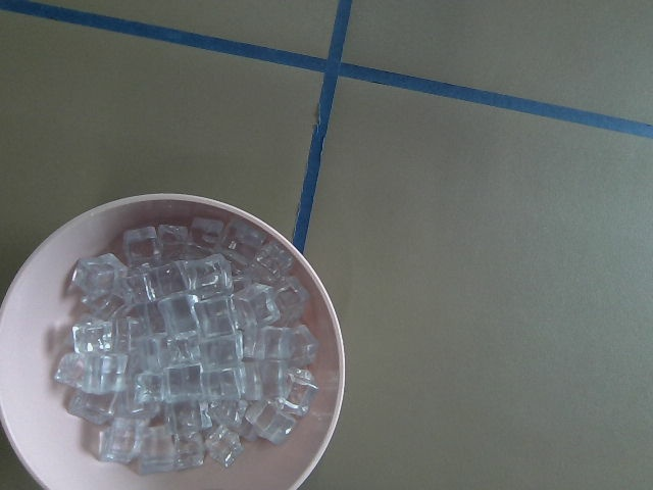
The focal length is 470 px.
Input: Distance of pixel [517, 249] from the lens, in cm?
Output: About 37 centimetres from the camera.
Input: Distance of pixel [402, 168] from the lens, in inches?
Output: Maybe 14 inches.
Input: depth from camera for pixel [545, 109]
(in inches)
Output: Roughly 14 inches.
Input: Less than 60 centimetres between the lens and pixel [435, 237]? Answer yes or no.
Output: yes
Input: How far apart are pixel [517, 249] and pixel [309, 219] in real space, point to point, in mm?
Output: Roughly 164 millimetres.
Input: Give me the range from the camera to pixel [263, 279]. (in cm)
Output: Depth: 31 centimetres.
